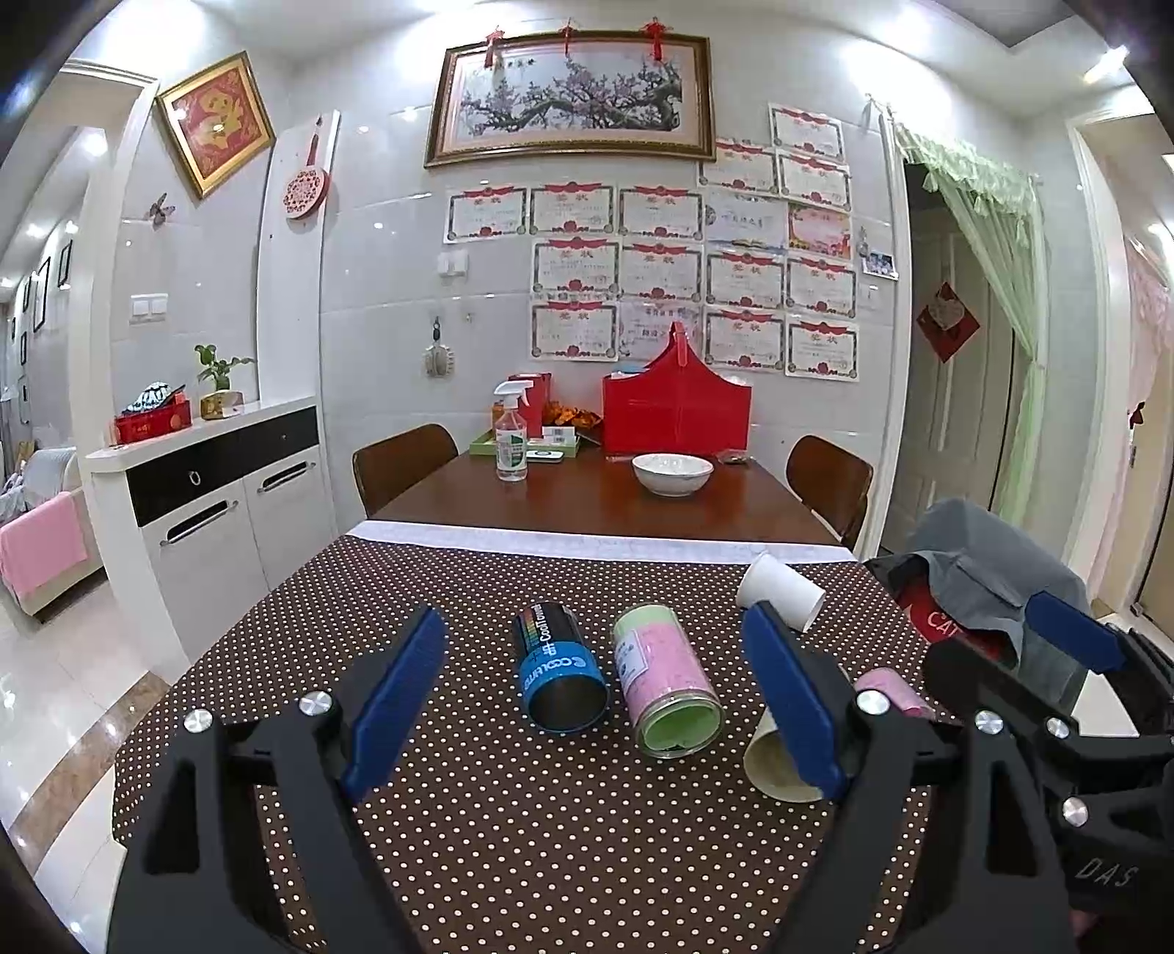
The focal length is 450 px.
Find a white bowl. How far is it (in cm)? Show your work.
Location: (670, 475)
Opposite edges: (636, 475), (710, 475)
Size in the image = 710 - 636 = 74 px
True size ≈ 13.3 cm
Distance = focal length · true size / size in the image = 450 · 13.3 / 74 = 80.9 cm
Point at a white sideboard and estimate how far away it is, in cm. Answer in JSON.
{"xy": [205, 518], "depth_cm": 83.4}
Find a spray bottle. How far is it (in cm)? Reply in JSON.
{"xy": [511, 425], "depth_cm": 86.1}
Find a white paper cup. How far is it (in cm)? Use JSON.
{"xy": [772, 581], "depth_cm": 41.8}
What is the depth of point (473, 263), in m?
1.181
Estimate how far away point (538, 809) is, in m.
0.229
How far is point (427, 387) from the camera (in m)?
1.302
